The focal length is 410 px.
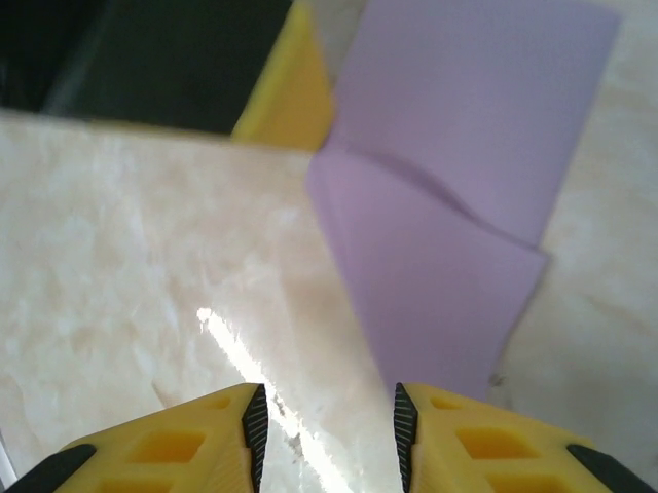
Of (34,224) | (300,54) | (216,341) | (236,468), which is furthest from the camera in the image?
(34,224)

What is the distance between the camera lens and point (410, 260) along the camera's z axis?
162 mm

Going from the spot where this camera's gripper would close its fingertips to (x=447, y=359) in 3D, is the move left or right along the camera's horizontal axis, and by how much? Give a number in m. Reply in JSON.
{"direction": "right", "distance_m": 0.044}

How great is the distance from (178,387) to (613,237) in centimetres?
18.5

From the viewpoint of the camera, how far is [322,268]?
0.171 m

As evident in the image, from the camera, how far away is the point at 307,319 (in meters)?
0.169

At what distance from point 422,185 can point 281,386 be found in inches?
3.98

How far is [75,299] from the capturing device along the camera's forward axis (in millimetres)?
205

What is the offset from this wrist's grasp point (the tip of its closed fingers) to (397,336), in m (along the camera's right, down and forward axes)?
(0.026, -0.002, 0.064)

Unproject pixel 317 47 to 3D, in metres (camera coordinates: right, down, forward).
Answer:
(-0.003, -0.050, 0.098)

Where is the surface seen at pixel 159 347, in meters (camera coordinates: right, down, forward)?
(-0.078, 0.045, 0.186)

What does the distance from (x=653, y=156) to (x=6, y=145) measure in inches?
12.97

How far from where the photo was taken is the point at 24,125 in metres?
0.242

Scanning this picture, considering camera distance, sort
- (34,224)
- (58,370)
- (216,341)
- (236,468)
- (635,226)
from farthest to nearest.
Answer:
(34,224)
(58,370)
(216,341)
(635,226)
(236,468)

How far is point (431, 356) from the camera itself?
0.152m

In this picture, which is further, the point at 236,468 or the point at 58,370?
the point at 58,370

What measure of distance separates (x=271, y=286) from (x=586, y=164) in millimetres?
133

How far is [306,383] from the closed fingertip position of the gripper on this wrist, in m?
0.073

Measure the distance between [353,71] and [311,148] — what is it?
0.086 m

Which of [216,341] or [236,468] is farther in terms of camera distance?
[216,341]

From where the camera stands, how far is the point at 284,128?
102mm

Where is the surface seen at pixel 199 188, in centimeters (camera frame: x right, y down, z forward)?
(-6.3, -3.1, 19.7)

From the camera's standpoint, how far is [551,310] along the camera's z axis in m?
0.144

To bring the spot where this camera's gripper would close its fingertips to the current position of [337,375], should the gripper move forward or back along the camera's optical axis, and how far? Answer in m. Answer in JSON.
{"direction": "forward", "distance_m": 0.068}

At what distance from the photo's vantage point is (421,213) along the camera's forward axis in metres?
0.164

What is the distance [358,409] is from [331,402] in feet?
0.036
